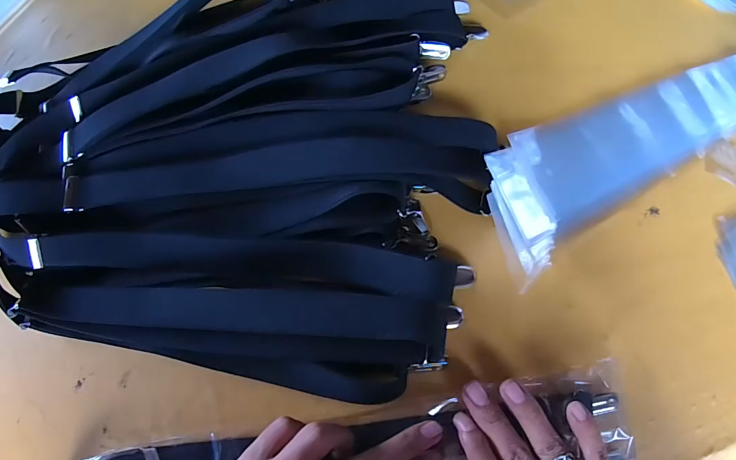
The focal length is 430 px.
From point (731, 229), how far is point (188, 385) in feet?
1.482

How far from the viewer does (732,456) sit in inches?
9.74

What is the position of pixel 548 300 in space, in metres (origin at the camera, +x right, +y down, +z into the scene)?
(0.122, 0.046, 0.265)

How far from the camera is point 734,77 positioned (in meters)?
0.304

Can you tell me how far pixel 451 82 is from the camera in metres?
0.311

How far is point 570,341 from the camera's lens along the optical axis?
257 millimetres

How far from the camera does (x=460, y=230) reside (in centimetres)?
28.1

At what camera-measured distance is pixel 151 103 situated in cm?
28.5

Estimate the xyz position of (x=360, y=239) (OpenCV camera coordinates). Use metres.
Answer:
(-0.005, 0.006, 0.266)

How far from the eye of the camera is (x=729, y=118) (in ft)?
0.964

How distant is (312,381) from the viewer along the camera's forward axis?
24.8 centimetres

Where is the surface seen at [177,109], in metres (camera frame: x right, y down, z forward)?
(-0.140, -0.093, 0.280)

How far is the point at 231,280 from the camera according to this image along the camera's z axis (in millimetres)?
259
